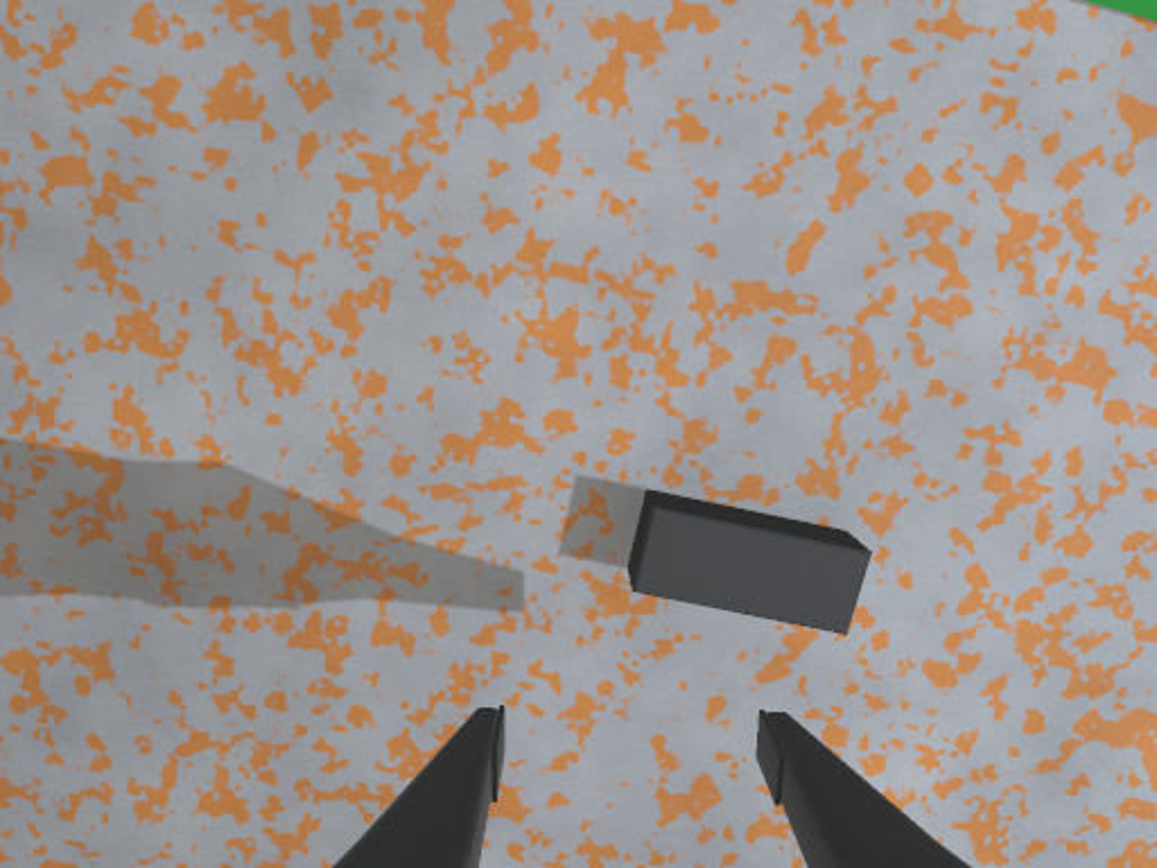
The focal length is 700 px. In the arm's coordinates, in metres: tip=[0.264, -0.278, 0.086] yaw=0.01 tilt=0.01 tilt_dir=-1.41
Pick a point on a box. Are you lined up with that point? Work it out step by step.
Box: pixel (746, 561)
Going straight down, the gripper lands at: (616, 619)
Gap right in the image ≈ 0.035 m
Gap up in the image ≈ 0.028 m
Image right, in the arm's axes = (cos(yaw), sin(yaw)) = (cos(0.01), sin(0.01)) = (1.000, 0.010)
Image up, in the arm's axes = (-sin(yaw), cos(yaw)) = (-0.010, 1.000)
Move = gap right · image right + gap up · image up = 0.035 · (1.000, 0.010) + 0.028 · (-0.010, 1.000) = (0.035, 0.028) m
New position = tip + move = (0.264, -0.278) + (0.035, 0.028) = (0.299, -0.250) m
Length of the move = √(0.035² + 0.028²) = 0.045 m
Lined up (within 0.02 m)? 0.045 ≥ 0.02, so no
